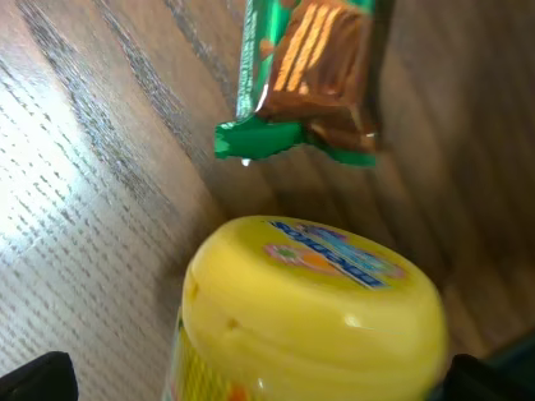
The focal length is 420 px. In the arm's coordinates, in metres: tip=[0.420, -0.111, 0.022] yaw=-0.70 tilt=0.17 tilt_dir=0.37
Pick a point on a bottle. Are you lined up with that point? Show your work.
Bottle: at (308, 359)
Spot straight below the gripper: (252, 377)
Offset right in the image ≈ 0.008 m
Offset up in the image ≈ 0.020 m
Image right, in the arm's axes = (cos(yaw), sin(yaw)) = (cos(-0.70), sin(-0.70)) = (0.765, -0.644)
Image up, in the arm's axes = (-sin(yaw), cos(yaw)) = (0.644, 0.765)
Move = offset right · image right + offset up · image up = 0.008 · (0.765, -0.644) + 0.020 · (0.644, 0.765) = (0.019, 0.010) m
Target = tip + move = (0.420, -0.111) + (0.019, 0.010) = (0.439, -0.101) m
Distance to move = √(0.019² + 0.010²) = 0.021 m
Lined up (within 0.02 m)? 0.021 ≥ 0.02, so no
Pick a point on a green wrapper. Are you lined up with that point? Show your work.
Green wrapper: at (250, 138)
Spot straight below the gripper: (252, 377)
Offset right in the image ≈ 0.000 m
Offset up in the image ≈ 0.052 m
Image right, in the arm's axes = (cos(yaw), sin(yaw)) = (cos(-0.70), sin(-0.70)) = (0.765, -0.644)
Image up, in the arm's axes = (-sin(yaw), cos(yaw)) = (0.644, 0.765)
Move = offset right · image right + offset up · image up = 0.000 · (0.765, -0.644) + 0.052 · (0.644, 0.765) = (0.033, 0.040) m
Target = tip + move = (0.420, -0.111) + (0.033, 0.040) = (0.453, -0.071) m
Distance to move = √(0.033² + 0.040²) = 0.052 m
Lined up (within 0.02 m)? 0.052 ≥ 0.02, so no
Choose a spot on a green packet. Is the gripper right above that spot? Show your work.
Green packet: at (305, 38)
Spot straight below the gripper: (252, 377)
Offset right in the image ≈ 0.012 m
Offset up in the image ≈ 0.073 m
Image right, in the arm's axes = (cos(yaw), sin(yaw)) = (cos(-0.70), sin(-0.70)) = (0.765, -0.644)
Image up, in the arm's axes = (-sin(yaw), cos(yaw)) = (0.644, 0.765)
Move = offset right · image right + offset up · image up = 0.012 · (0.765, -0.644) + 0.073 · (0.644, 0.765) = (0.056, 0.048) m
Target = tip + move = (0.420, -0.111) + (0.056, 0.048) = (0.476, -0.063) m
Distance to move = √(0.056² + 0.048²) = 0.074 m
Lined up (within 0.02 m)? 0.074 ≥ 0.02, so no
